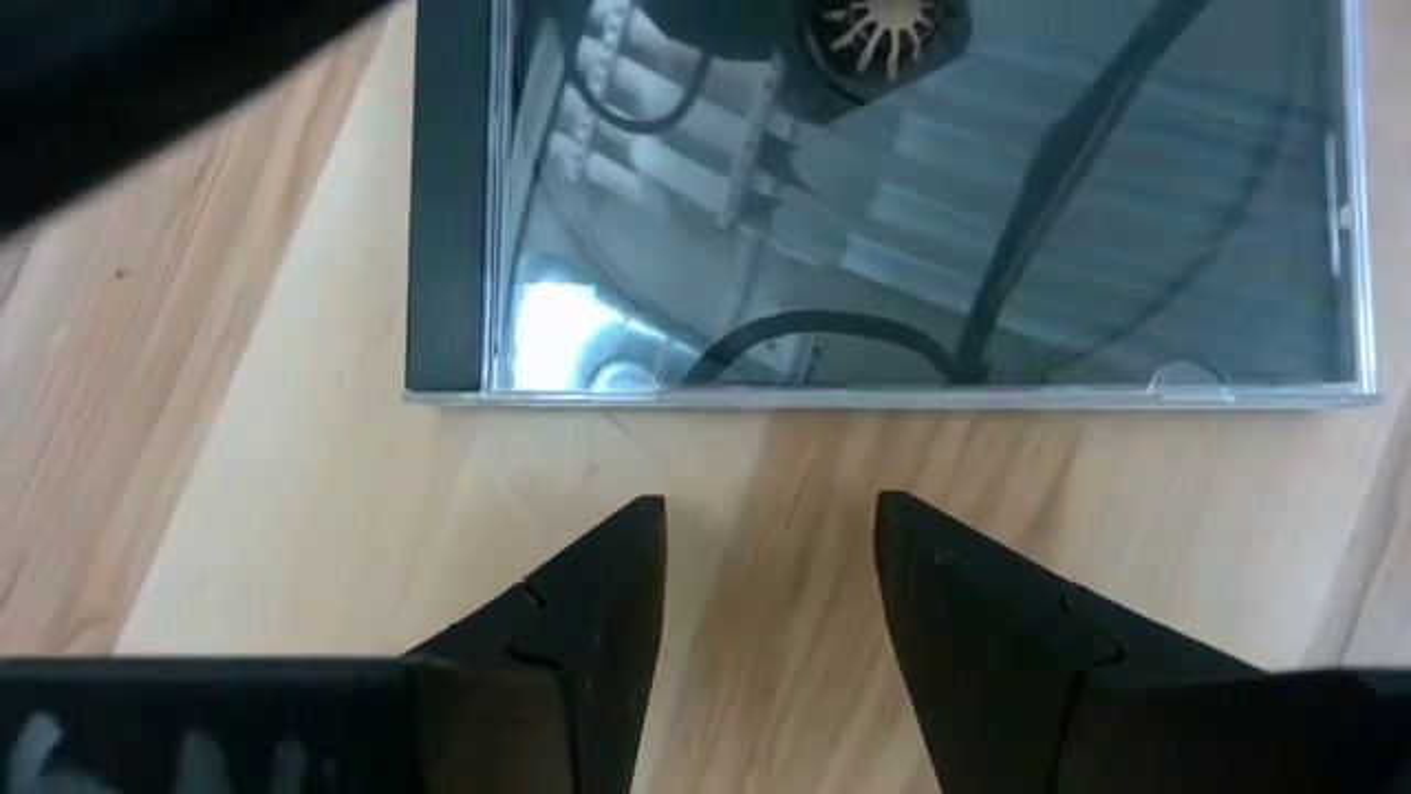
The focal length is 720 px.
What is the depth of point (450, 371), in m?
0.122
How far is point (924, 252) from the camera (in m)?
0.121
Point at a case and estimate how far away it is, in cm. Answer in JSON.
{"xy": [781, 201], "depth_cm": 12.2}
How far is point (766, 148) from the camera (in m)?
0.123
